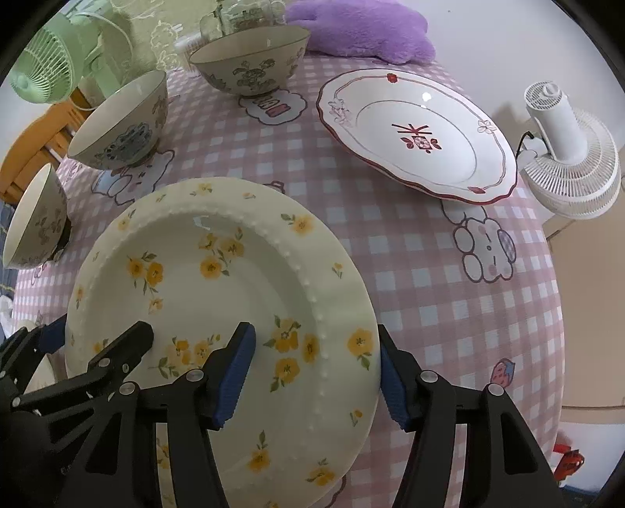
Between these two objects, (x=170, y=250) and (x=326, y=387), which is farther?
(x=170, y=250)

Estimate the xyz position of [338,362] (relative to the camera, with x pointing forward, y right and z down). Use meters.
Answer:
(0.095, 0.012, 0.039)

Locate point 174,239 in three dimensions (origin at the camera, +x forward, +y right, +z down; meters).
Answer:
(0.132, -0.084, -0.018)

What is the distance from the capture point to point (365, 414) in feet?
0.28

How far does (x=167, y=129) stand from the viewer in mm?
205

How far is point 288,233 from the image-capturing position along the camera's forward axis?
0.12 metres

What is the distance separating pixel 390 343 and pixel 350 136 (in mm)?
127

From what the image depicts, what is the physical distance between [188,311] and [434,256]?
0.517 feet

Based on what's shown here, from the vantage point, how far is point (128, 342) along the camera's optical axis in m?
0.10

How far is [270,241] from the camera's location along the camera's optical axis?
0.12m

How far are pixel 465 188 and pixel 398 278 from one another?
75 mm

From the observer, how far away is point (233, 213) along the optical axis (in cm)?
12.2

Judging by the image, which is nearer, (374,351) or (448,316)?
(374,351)

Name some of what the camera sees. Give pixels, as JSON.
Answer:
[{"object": "white fan", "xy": [566, 148]}, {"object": "purple plush", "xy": [359, 31]}]

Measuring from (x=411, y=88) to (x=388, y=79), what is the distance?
1.04 inches

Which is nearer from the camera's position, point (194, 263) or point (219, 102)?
point (194, 263)

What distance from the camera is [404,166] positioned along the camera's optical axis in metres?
0.16

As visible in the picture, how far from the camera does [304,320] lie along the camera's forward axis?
0.11 metres
